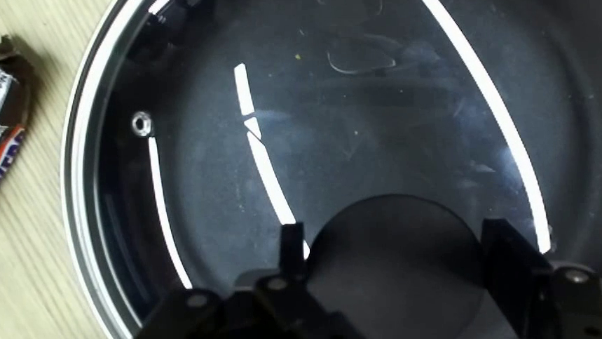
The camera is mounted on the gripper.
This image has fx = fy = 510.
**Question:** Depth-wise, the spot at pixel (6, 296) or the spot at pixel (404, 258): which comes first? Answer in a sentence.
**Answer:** From the camera's viewpoint, the closer of the spot at pixel (6, 296) and the spot at pixel (404, 258) is the spot at pixel (404, 258).

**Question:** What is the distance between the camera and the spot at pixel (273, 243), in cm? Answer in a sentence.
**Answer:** The estimated depth of the spot at pixel (273, 243) from the camera is 28.6 cm.

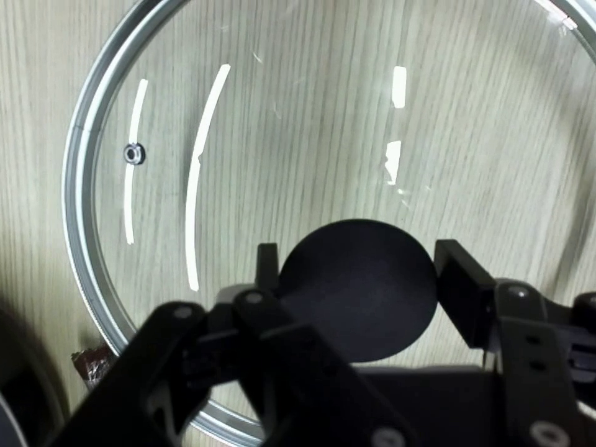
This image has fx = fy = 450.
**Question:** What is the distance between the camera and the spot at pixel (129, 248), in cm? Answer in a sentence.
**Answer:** The estimated depth of the spot at pixel (129, 248) from the camera is 29.4 cm.

